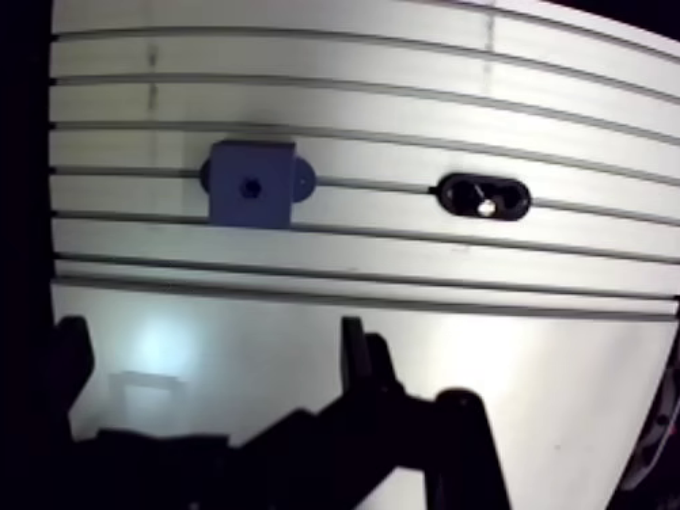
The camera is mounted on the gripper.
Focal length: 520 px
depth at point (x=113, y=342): 557 millimetres.
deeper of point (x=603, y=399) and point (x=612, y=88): Point (x=603, y=399).
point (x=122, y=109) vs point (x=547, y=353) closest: Point (x=122, y=109).
